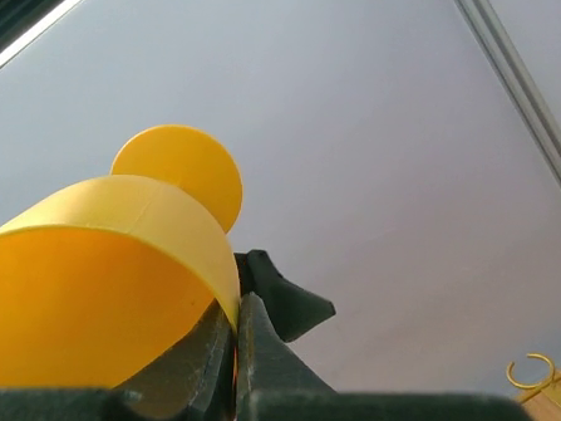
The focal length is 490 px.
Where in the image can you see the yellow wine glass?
[75,283]

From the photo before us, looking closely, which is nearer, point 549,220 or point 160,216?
point 160,216

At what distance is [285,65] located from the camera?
788 mm

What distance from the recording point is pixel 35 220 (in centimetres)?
11.4

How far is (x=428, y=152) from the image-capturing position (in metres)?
0.818

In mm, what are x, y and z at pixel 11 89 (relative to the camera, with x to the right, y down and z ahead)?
(-435, -195, 780)

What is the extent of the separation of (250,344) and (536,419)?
2.700 feet

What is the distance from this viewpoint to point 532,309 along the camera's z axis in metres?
0.866

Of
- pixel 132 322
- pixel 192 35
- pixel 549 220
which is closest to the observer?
pixel 132 322

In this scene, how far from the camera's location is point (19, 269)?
0.488 ft

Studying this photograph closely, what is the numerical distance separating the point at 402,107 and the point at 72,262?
71.7 cm

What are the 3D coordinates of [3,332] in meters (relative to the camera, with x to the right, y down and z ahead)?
(-0.085, 0.037, 0.143)

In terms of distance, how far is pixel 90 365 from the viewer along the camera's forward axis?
0.163 metres

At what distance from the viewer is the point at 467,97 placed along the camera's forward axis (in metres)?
0.806

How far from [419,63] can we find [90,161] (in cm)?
55.5

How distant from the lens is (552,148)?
80.7 centimetres

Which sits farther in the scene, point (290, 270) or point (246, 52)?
point (290, 270)

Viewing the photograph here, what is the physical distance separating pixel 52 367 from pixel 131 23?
28.43 inches
